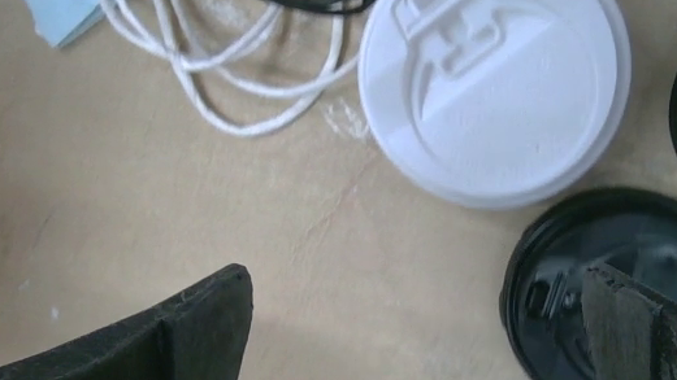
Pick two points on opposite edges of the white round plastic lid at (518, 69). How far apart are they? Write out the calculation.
Real size ≈ 8.5 cm
Edge pixels: (359, 69), (629, 69)
Size in pixels = 629 - 359 = 270 px
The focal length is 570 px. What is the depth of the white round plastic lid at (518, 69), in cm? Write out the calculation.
Depth = focal length × real size / size in pixels = 570 × 8.5 / 270 = 17.9 cm
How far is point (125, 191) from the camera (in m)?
0.26
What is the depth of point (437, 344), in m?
0.24
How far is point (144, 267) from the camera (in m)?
0.27
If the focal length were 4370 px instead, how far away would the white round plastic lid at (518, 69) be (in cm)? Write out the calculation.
Depth = focal length × real size / size in pixels = 4370 × 8.5 / 270 = 137.6 cm
